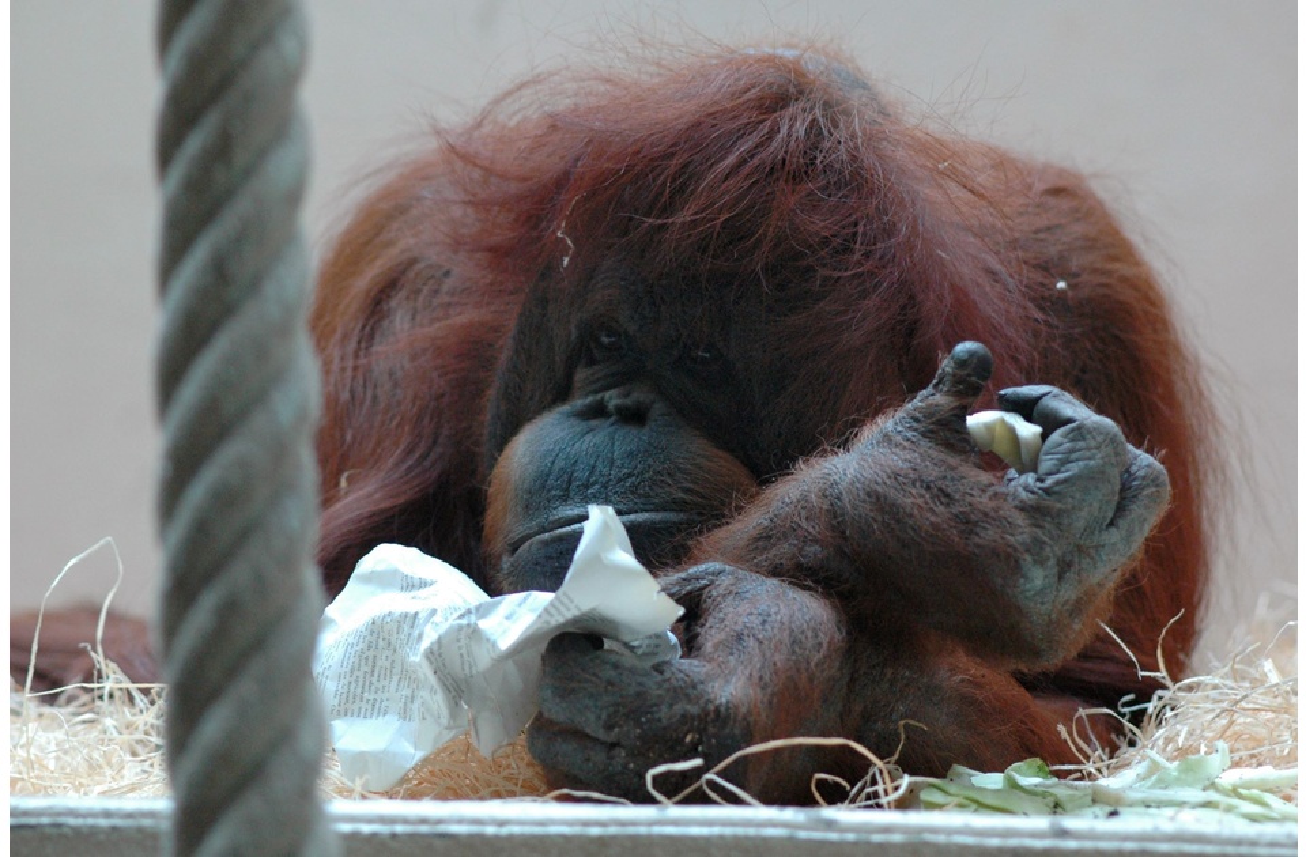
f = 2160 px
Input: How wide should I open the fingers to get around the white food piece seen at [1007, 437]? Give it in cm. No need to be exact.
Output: 3 cm.
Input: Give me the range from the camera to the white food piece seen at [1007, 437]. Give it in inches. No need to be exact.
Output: 54 in.
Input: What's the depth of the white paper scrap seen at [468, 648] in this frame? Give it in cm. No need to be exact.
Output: 138 cm.
